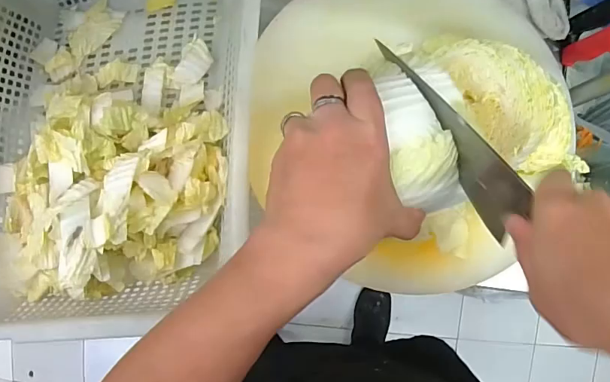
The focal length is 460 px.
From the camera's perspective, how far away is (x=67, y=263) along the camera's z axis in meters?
0.419

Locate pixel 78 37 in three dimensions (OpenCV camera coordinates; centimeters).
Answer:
(-29.9, -20.7, 52.2)

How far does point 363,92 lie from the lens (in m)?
0.326

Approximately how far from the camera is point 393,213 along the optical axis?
12.57 inches

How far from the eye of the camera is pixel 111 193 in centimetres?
43.1

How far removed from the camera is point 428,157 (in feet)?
1.067

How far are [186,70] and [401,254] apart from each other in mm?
329

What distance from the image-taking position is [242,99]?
425 millimetres

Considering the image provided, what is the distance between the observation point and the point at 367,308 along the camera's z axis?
4.122ft

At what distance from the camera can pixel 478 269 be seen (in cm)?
43.9

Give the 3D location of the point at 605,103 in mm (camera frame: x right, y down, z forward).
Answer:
(648, -233, 875)

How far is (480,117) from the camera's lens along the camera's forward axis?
39.1 centimetres

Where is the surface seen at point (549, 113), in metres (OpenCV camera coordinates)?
(0.219, -0.082, 0.385)
